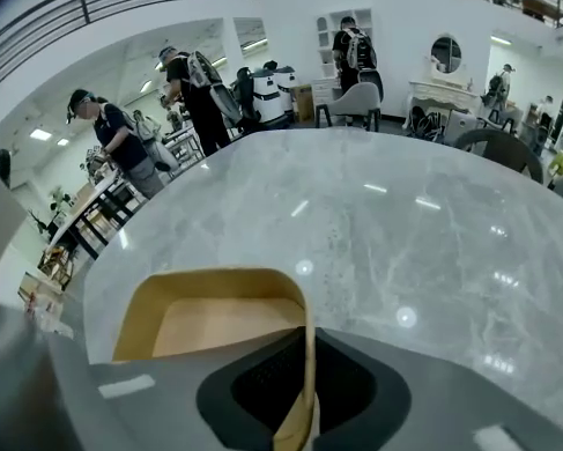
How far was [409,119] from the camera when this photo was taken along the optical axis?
1.95 meters

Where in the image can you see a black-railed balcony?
(86, 5)

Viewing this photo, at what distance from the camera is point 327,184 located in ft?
0.83

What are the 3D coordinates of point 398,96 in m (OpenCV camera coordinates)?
(1.673, -2.026, 2.004)

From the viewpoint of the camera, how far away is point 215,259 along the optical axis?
0.21 m

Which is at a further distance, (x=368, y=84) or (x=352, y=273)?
(x=368, y=84)

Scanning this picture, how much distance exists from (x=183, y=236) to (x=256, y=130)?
2.95 metres

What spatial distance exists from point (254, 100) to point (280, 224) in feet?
9.77

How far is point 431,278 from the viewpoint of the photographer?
124 mm

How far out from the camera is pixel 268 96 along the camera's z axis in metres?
2.54

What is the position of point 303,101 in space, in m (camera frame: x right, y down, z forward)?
(0.324, -2.210, 2.785)

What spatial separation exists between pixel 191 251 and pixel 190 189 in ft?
0.63

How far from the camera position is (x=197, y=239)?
0.24 metres

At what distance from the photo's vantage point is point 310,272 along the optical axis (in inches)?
6.55

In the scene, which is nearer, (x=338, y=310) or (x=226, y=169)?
(x=338, y=310)

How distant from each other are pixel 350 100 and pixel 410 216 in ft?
4.72

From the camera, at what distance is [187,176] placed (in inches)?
16.69

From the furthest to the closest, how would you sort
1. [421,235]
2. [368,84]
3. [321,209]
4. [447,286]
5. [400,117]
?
[400,117] → [368,84] → [321,209] → [421,235] → [447,286]
